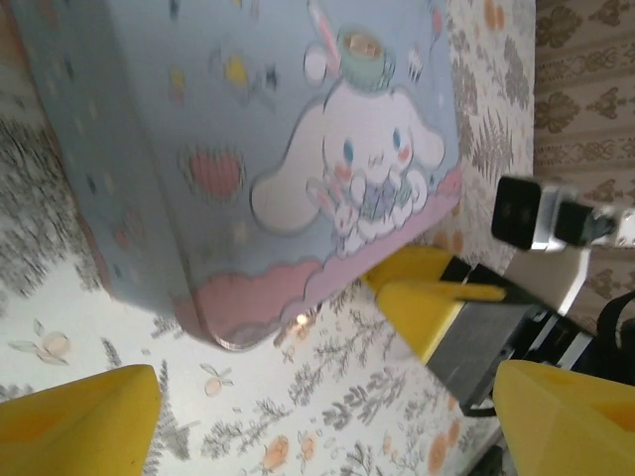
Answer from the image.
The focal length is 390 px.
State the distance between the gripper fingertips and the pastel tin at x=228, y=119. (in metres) 0.071 m
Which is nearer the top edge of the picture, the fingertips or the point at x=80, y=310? the point at x=80, y=310
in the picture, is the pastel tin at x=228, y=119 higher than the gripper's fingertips yes
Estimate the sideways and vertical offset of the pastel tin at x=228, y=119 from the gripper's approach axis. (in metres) 0.026 m to the left; 0.056 m up
